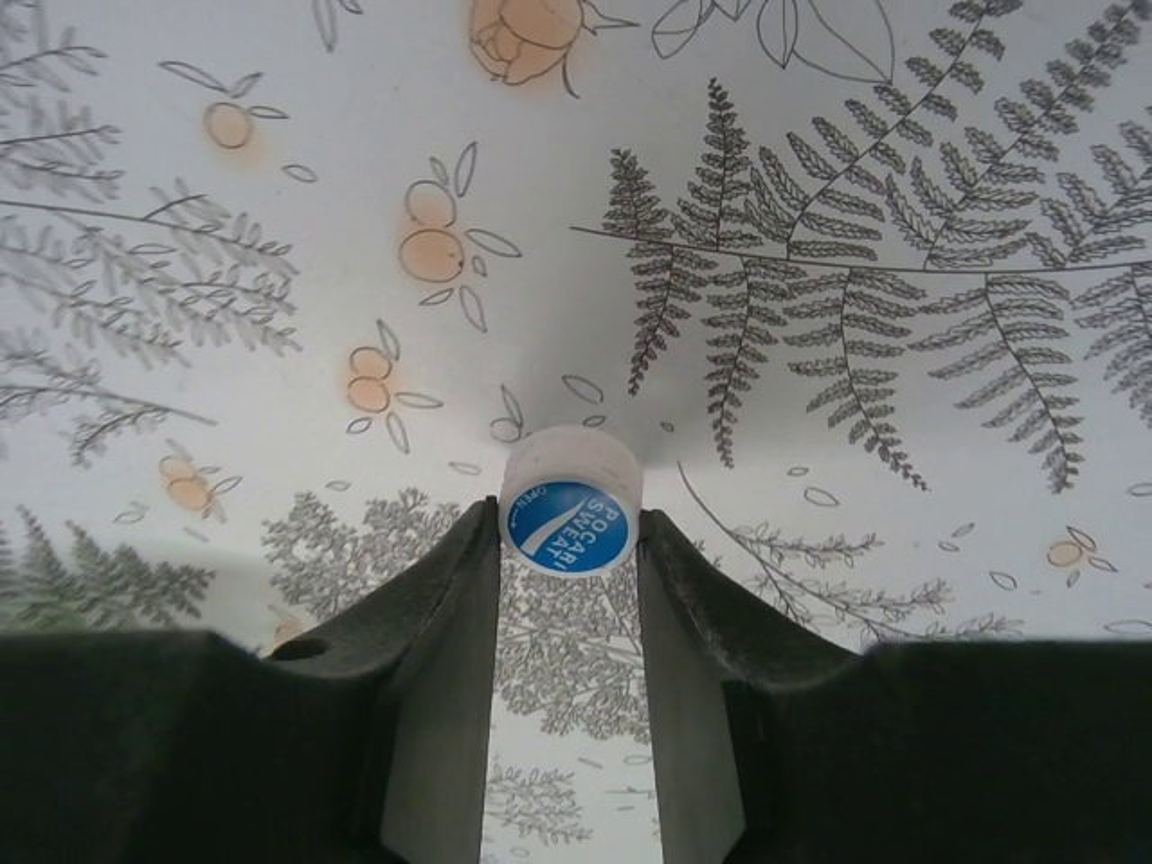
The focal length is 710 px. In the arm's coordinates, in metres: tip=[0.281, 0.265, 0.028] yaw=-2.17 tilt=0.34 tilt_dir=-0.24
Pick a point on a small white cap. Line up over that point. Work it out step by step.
Small white cap: at (571, 519)
Spot straight below the gripper: (571, 520)
Error right in the picture ≈ 0.002 m
Error up in the picture ≈ 0.008 m
Picture right, in the arm's axes = (cos(yaw), sin(yaw)) = (cos(-2.17), sin(-2.17)) = (-0.564, -0.826)
Picture up, in the arm's axes = (-sin(yaw), cos(yaw)) = (0.826, -0.564)
Move = error right · picture right + error up · picture up = 0.002 · (-0.564, -0.826) + 0.008 · (0.826, -0.564) = (0.005, -0.006) m
New position = tip + move = (0.281, 0.265) + (0.005, -0.006) = (0.286, 0.259) m
Length of the move = √(0.005² + (-0.006)²) = 0.008 m
Lined up before the move (within 0.02 m)? 0.008 < 0.02, so yes
